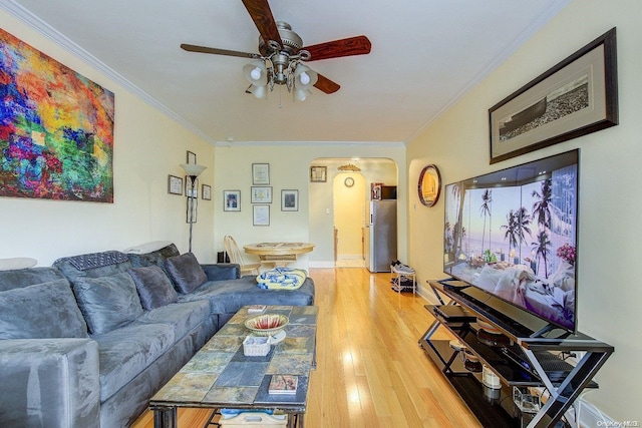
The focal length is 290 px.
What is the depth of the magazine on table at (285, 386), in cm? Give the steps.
Endpoints: (269, 384), (297, 384)
Real span ≈ 11.6 cm
Apparent span = 297 − 269 = 28 px
Distance = focal length × real span / apparent span = 290 × 11.6 / 28 = 120.1 cm
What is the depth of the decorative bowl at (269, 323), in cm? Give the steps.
Endpoints: (244, 323), (287, 323)
Real span ≈ 26.4 cm
Apparent span = 287 − 244 = 43 px
Distance = focal length × real span / apparent span = 290 × 26.4 / 43 = 178.0 cm
